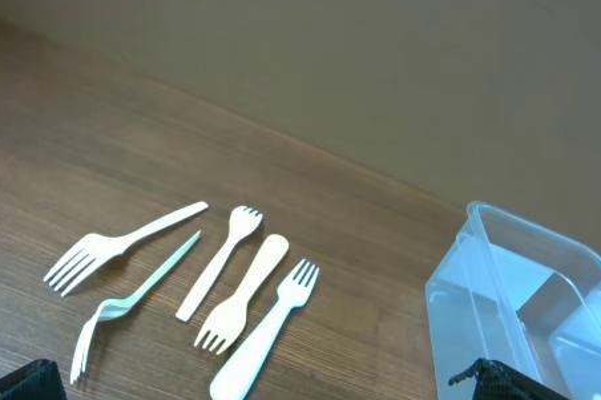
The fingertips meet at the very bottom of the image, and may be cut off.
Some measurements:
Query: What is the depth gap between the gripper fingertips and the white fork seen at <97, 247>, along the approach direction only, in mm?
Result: 205 millimetres
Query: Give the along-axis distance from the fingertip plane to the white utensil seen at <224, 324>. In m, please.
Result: 0.177 metres
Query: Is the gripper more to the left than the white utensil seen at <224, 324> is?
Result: no
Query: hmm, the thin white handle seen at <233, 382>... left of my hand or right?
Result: left
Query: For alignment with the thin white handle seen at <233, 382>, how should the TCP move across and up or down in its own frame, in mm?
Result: 24 millimetres to the left, 138 millimetres down
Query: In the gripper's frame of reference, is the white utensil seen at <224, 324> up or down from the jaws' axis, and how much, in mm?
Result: 126 millimetres down
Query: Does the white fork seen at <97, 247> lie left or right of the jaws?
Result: left
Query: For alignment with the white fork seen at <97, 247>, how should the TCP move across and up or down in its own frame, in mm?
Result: 126 millimetres to the left, 79 millimetres down
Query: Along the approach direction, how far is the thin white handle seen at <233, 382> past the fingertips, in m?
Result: 0.134 metres
